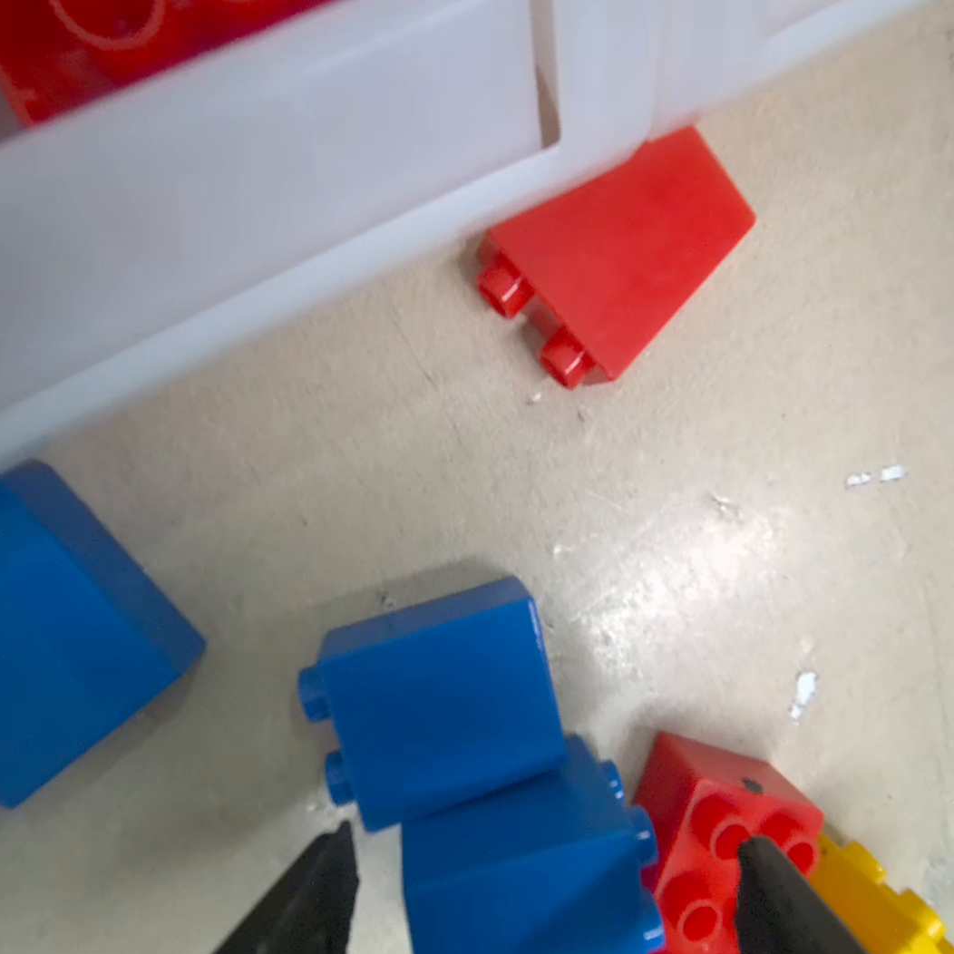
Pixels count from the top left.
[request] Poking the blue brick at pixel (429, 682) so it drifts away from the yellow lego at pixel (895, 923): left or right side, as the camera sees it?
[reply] Right.
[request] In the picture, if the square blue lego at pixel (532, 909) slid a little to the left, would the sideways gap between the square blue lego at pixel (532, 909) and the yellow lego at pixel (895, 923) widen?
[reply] Yes.
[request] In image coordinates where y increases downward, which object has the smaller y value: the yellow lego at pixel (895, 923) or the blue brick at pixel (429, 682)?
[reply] The blue brick.
